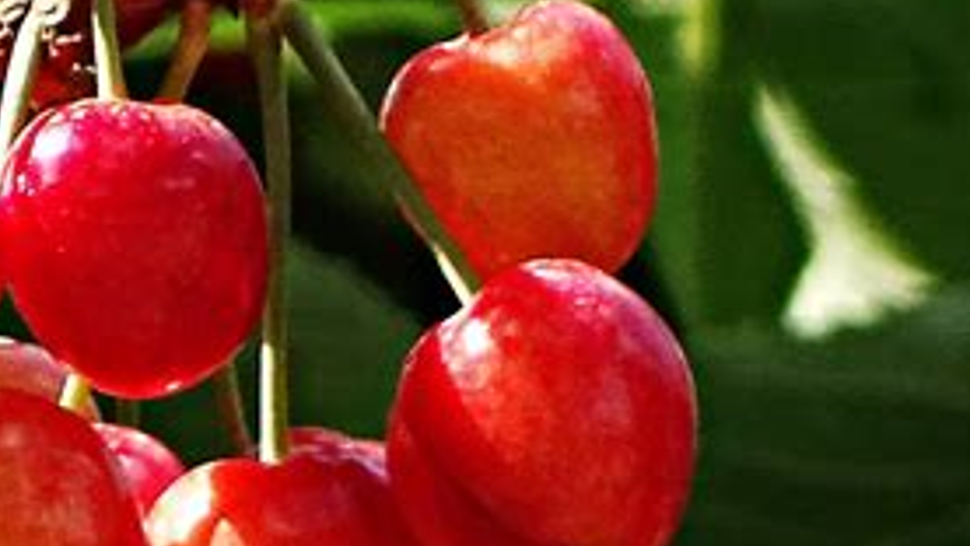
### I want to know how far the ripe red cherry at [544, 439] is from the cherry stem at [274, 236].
23 millimetres

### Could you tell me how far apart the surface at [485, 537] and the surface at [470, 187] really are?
27 millimetres

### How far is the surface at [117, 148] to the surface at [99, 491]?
23 millimetres

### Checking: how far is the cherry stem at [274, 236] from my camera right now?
362 millimetres

